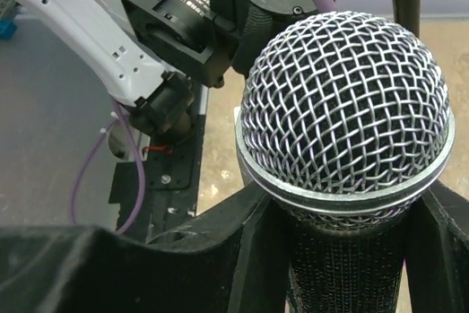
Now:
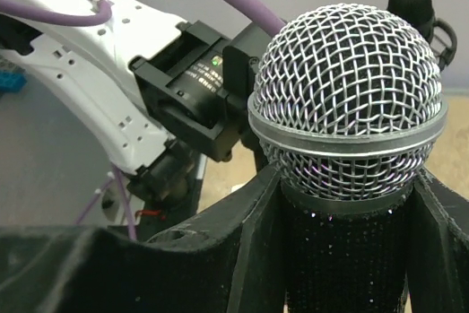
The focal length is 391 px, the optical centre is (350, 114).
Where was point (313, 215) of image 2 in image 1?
on the gripper
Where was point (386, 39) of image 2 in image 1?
moved
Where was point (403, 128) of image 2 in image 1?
moved
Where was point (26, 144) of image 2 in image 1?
[26, 90]
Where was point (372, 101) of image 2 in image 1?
moved
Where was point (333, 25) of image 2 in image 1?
moved
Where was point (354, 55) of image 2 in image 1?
moved
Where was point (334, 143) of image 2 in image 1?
moved
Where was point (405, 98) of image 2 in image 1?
moved
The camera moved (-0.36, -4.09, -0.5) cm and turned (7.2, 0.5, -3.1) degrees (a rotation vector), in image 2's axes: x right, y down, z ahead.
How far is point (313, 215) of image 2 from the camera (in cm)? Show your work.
In image 1: it moves with the camera, so can't triangulate
Estimated depth ≈ 8.6 cm
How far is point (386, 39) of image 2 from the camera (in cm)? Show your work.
In image 1: it moved, so can't triangulate
Estimated depth ≈ 8.8 cm
